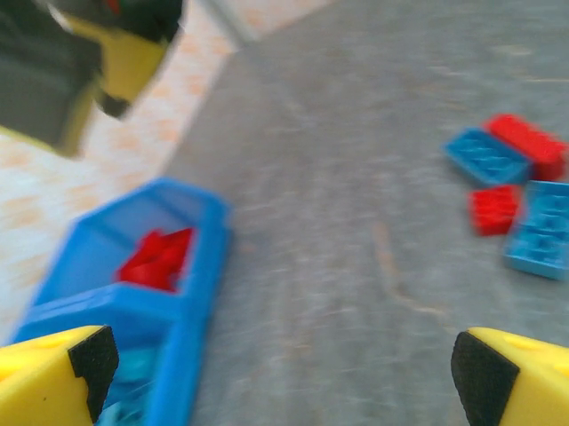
Suppose the blue lego at 484,159 and a cup placed at the exact middle of the image trade positions. Which way does the blue lego at 484,159 travel, left or right?
[a] right
[b] left
Answer: [b]
Which direction, right or left, would a camera pan that heads away from the blue lego at 484,159?
[a] right
[b] left
Answer: [b]
Sideways bump of the red lego at 536,144 with the gripper: trailing edge is left or right, camera view?
[a] left
[b] right
Answer: [a]
